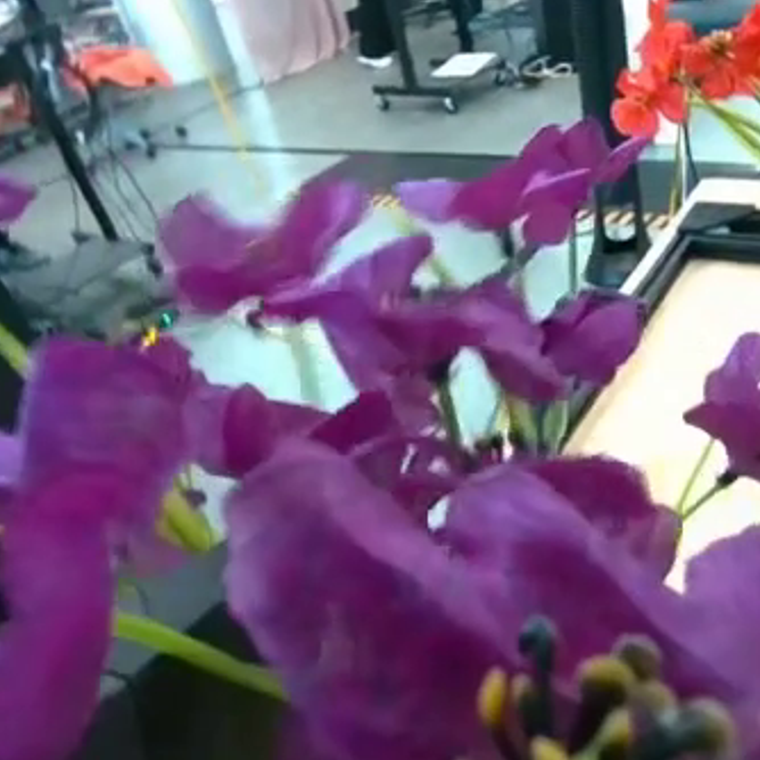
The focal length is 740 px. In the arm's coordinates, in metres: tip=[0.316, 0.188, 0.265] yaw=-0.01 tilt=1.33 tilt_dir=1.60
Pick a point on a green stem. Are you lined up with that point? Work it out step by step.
Green stem: pixel (135, 629)
Spot straight below the gripper: below the image
Gap right in the image ~ -0.035 m
Gap up in the image ~ -0.038 m, ignoring height (the point only appears above the landing spot because of the viewpoint)
Image right, in the arm's axes = (cos(yaw), sin(yaw)) = (cos(-0.01), sin(-0.01)) = (1.000, -0.010)
Image up, in the arm's axes = (-sin(yaw), cos(yaw)) = (0.010, 1.000)
Move = gap right * image right + gap up * image up = -0.035 * (1.000, -0.010) + (-0.038) * (0.010, 1.000) = (-0.035, -0.038) m
Goal = tip + move = (0.316, 0.188) + (-0.035, -0.038) = (0.281, 0.150) m
Distance to move = sqrt((-0.035)**2 + (-0.038)**2) = 0.052 m
Lined up (within 0.02 m)? 0.052 >= 0.02, so no
